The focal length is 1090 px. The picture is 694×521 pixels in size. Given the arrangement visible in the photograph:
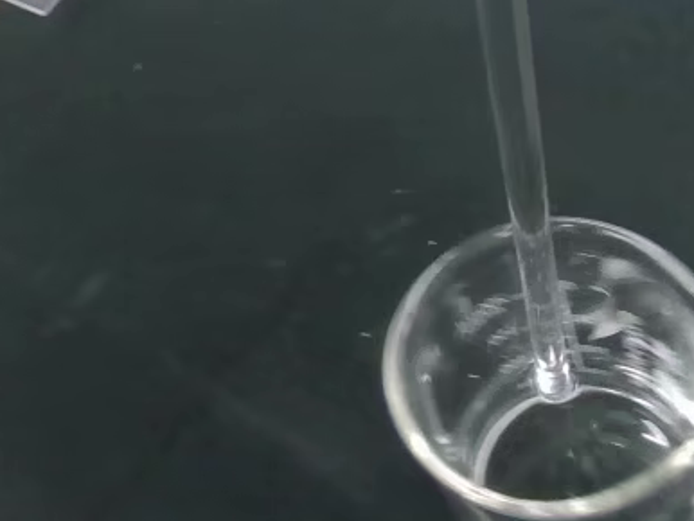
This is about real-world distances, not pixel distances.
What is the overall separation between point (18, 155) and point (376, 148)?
0.15 metres

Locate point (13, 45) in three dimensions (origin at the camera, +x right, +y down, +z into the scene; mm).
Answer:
(-149, -96, 480)

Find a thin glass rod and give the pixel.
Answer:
[500, 70]

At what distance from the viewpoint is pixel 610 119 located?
0.38m

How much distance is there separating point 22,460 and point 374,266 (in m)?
0.14

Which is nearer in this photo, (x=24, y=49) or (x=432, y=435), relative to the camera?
(x=432, y=435)

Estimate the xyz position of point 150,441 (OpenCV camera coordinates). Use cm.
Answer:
(-6.4, 5.9, 36.0)

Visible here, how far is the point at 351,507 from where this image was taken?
33.2cm

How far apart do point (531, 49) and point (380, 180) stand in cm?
7.0

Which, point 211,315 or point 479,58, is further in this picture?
point 479,58

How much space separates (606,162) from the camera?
37.0 cm

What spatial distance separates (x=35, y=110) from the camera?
45.4 cm

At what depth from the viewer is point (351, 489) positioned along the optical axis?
1.099 feet

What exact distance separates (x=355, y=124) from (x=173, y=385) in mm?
117

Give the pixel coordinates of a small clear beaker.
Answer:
[572,435]

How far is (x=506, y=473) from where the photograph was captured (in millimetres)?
319

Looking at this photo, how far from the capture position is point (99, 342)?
0.39 m

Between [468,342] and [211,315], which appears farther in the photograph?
[211,315]

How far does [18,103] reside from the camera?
460 mm
